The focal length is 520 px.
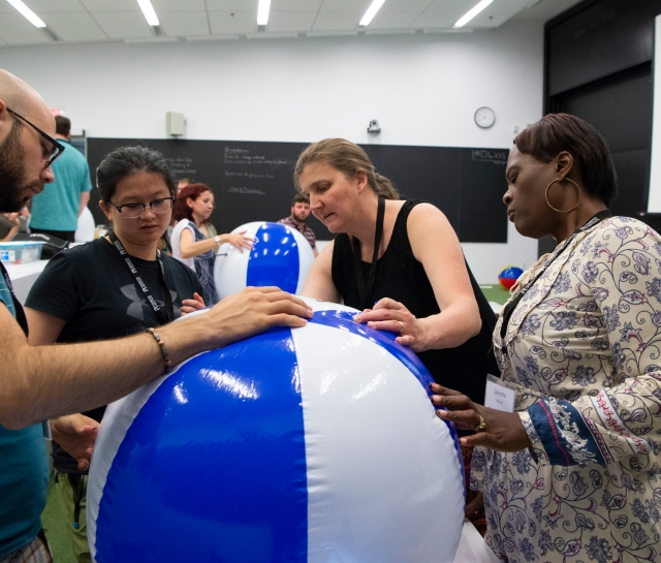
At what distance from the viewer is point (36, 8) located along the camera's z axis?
21.9 ft

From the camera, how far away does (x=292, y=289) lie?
377 centimetres

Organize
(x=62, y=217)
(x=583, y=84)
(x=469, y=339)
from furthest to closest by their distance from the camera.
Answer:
(x=583, y=84) → (x=62, y=217) → (x=469, y=339)

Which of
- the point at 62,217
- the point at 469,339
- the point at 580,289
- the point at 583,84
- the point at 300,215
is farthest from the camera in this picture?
the point at 583,84

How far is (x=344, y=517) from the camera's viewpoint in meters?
0.78

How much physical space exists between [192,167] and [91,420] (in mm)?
7797

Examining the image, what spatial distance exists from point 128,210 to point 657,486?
147 centimetres

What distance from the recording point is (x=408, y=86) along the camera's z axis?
8.88 meters

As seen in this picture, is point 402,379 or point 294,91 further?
point 294,91

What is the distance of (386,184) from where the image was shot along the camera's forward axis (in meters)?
1.85

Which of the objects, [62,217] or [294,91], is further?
[294,91]

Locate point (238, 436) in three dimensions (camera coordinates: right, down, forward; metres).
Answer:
(-0.14, 0.23, 0.77)

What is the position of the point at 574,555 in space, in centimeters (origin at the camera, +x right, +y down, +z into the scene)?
(51, 57, 109)

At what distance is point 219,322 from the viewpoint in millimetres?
930

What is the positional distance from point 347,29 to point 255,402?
850 centimetres

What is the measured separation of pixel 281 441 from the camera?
77cm

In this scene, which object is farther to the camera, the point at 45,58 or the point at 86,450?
the point at 45,58

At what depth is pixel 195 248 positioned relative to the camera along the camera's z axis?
3861 mm

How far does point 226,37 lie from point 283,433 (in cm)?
864

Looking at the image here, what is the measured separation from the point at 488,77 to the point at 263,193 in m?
4.35

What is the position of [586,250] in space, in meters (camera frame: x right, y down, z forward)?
(0.53, -0.06, 1.09)

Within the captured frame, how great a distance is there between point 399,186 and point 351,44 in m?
2.47

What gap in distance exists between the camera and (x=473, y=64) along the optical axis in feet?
29.4
